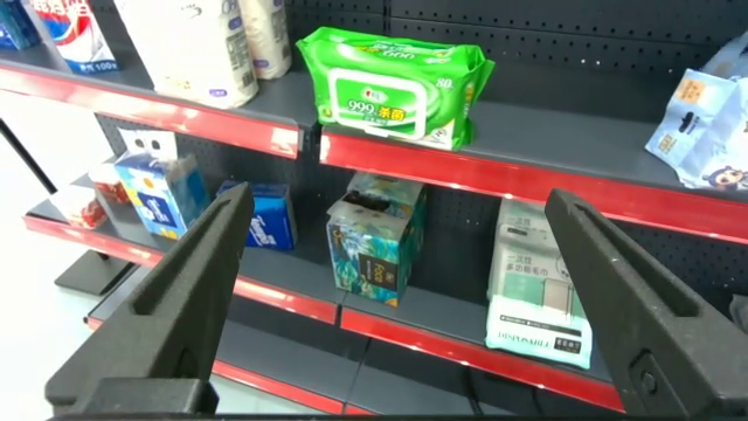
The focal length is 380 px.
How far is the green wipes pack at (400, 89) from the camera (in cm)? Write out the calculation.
Physical size ≈ 20.0 cm
Endpoints: (312, 79), (475, 99)
Size in pixels = √((475 - 312)² + (99 - 79)²) = 164 px
Depth = focal length × physical size / size in pixels = 380 × 20.0 / 164 = 46.3 cm
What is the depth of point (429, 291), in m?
0.835
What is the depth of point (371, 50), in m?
0.436
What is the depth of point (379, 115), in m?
0.466
